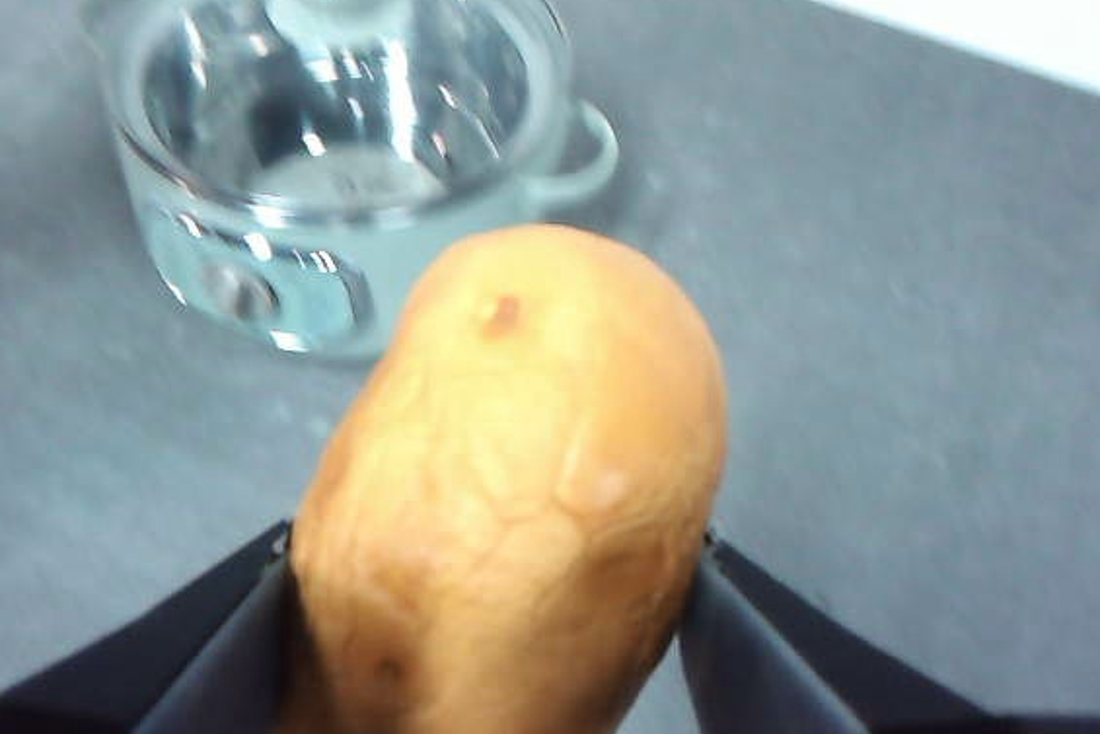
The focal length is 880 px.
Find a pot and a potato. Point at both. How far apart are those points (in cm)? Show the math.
Pot: at (347, 143), depth ≈ 59.2 cm
Potato: at (513, 513), depth ≈ 9.2 cm
Offset across the image ≈ 19.9 cm
Depth offset = 59.2 - 9.2 = 50.0 cm
Straight-line distance = sqrt(offset across the image^2 + depth offset^2) = sqrt(19.9^2 + 50.0^2) = 53.8 cm
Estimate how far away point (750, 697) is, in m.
0.100
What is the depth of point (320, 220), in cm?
40.5
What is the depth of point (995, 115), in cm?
70.1
